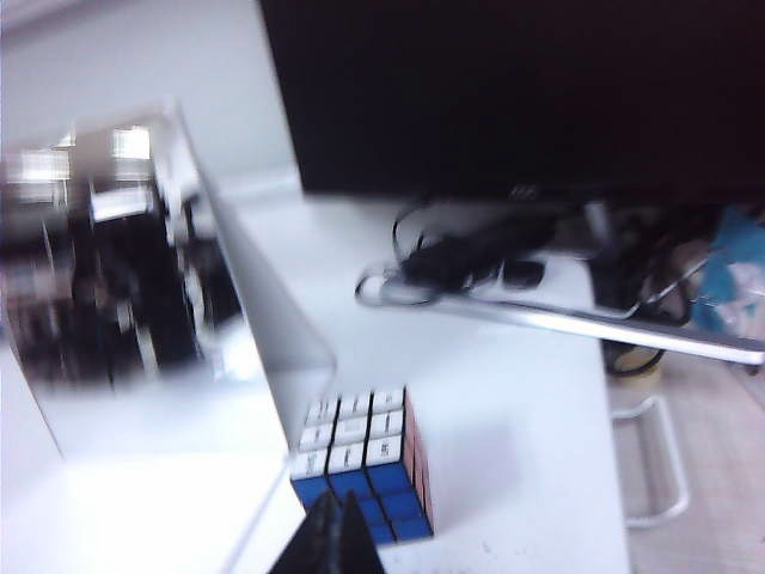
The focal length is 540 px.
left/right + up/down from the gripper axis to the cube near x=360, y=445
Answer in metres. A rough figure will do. Left 0.01 m, down 0.12 m
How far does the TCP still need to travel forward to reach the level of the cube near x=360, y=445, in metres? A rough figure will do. About 0.12 m
